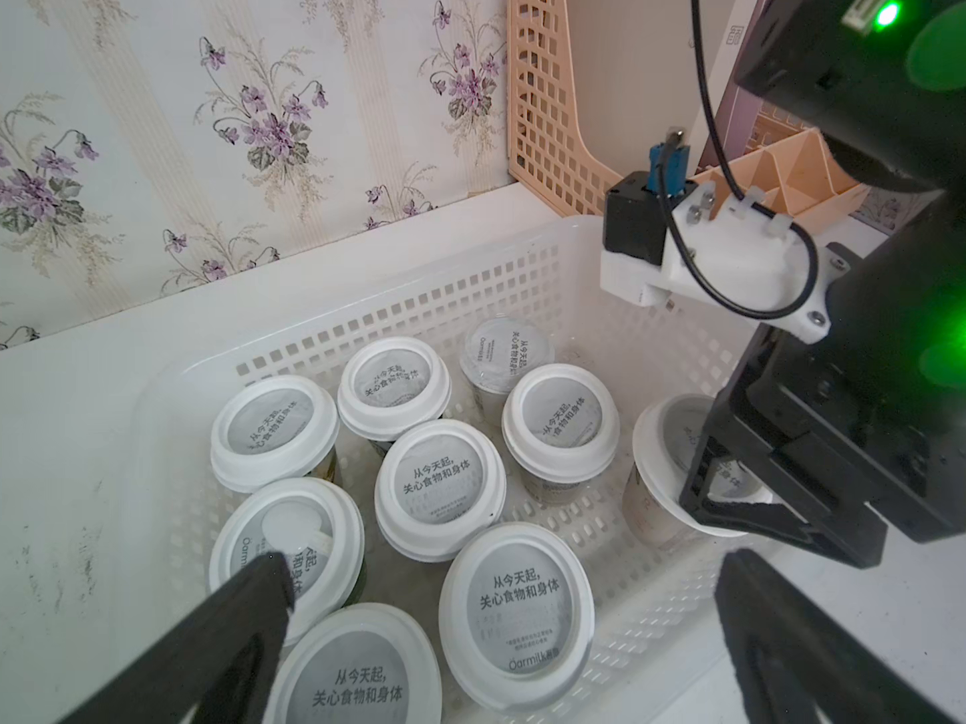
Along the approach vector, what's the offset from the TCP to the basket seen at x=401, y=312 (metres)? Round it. ~0.23 metres
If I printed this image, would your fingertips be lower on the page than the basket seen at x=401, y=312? Yes
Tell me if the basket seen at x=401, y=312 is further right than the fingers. No
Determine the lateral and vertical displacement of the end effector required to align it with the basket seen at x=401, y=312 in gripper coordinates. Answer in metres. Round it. Left 0.08 metres and down 0.06 metres
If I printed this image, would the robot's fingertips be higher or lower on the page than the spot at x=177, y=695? Higher
